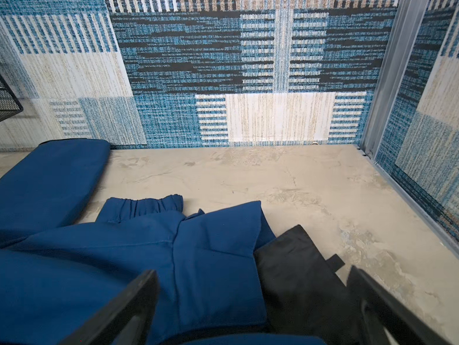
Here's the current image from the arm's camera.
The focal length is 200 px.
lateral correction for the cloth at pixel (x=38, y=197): left
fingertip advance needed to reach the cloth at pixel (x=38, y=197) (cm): 19.6
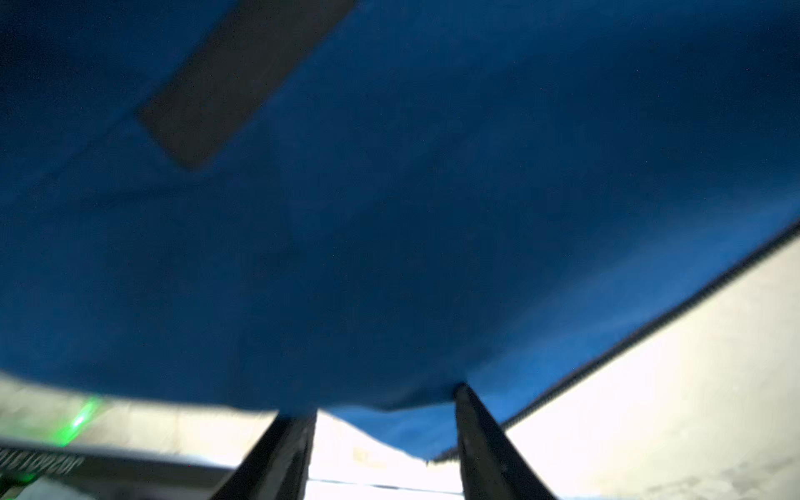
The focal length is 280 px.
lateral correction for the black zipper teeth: right
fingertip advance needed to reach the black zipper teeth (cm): 1.9
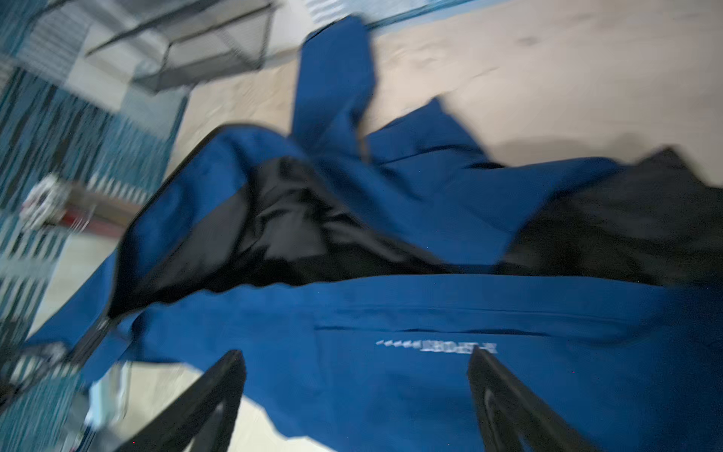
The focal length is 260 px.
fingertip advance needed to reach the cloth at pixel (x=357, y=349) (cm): 10.1
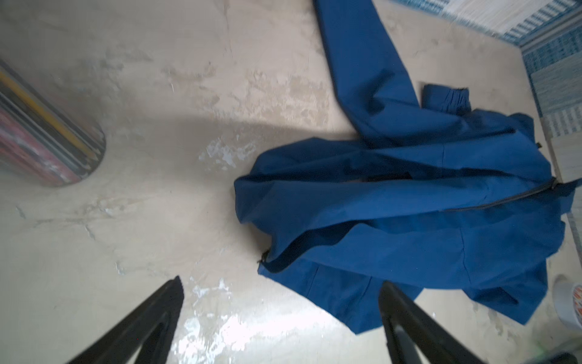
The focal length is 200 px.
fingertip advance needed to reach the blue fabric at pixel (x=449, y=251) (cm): 11.5
